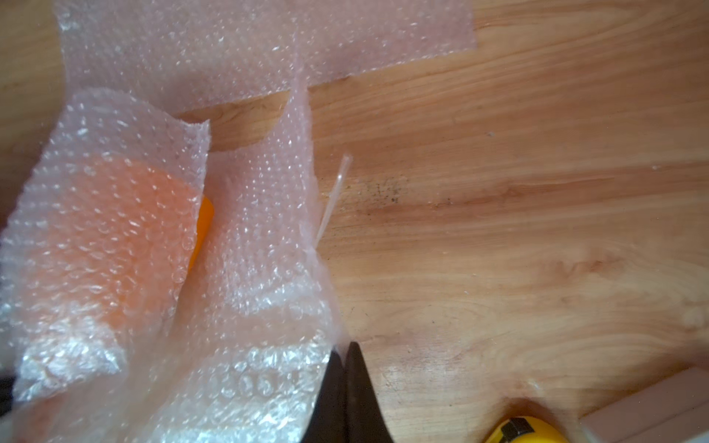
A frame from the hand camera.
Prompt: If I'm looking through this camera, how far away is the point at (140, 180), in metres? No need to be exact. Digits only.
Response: 0.14

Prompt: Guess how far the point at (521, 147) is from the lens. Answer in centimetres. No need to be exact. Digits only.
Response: 19

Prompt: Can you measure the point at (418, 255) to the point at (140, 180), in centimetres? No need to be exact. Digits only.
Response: 19

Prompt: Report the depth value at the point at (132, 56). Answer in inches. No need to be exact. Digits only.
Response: 10

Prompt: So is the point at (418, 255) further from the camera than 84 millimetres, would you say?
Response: yes

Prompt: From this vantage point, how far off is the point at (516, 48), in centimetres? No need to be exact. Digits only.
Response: 19

